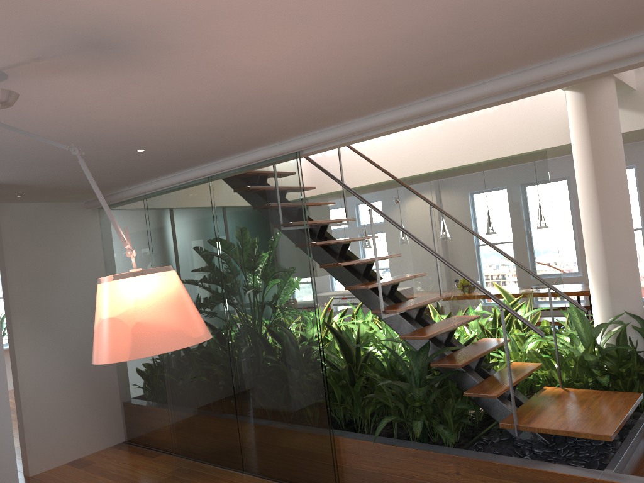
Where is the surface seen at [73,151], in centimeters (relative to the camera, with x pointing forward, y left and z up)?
(175, 78, 28)

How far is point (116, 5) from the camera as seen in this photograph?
58.8 inches

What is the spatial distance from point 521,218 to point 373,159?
1705 mm

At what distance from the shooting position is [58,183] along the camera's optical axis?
13.6 feet

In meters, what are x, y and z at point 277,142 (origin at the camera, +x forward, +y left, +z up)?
(3.60, 0.29, 0.64)

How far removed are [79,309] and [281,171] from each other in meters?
2.70

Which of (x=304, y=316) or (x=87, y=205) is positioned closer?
(x=304, y=316)

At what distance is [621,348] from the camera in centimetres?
358

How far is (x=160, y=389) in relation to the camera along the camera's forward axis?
4956 mm

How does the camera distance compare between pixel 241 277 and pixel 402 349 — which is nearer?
pixel 241 277

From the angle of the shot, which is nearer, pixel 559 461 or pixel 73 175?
pixel 559 461

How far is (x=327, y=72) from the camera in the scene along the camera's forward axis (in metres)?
2.28

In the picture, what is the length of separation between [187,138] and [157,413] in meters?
2.90

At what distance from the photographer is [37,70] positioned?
1888mm

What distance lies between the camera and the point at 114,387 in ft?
17.7

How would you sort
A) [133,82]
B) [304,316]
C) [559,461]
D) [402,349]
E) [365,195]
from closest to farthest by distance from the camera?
[133,82] < [559,461] < [304,316] < [402,349] < [365,195]

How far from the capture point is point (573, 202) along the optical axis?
9.27 m

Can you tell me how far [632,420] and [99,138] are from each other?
141 inches

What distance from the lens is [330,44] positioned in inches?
78.0

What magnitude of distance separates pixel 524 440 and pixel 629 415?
0.59 meters

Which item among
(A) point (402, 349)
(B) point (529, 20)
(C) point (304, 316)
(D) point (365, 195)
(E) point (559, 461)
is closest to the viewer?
(B) point (529, 20)

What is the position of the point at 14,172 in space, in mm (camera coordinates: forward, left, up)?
(3551, 1956, 438)

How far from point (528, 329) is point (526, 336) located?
0.28m
